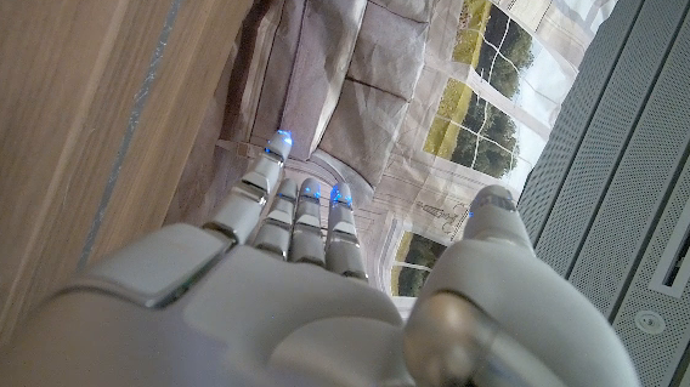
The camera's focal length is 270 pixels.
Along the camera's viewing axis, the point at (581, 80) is 150.1 cm out.
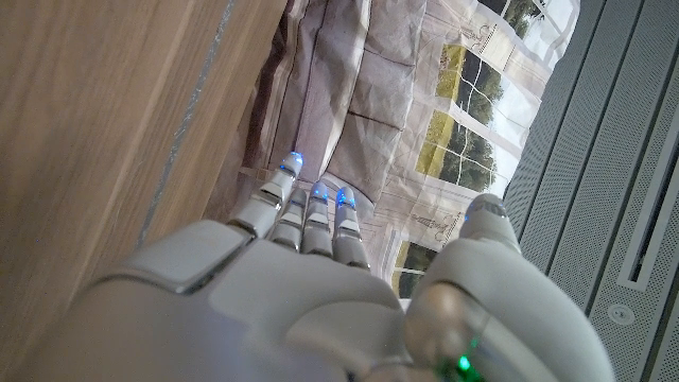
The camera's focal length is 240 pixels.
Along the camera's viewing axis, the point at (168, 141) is 28.8 cm out.
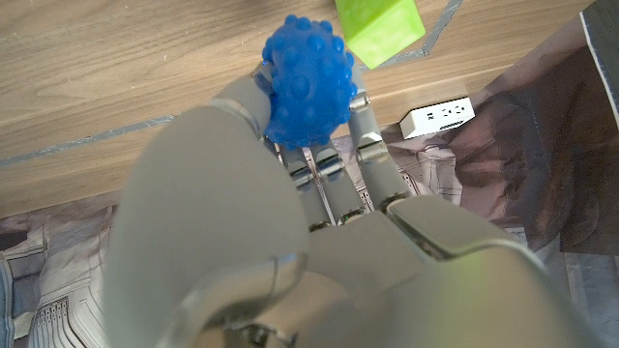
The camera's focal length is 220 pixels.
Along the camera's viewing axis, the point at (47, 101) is 24.7 cm out.
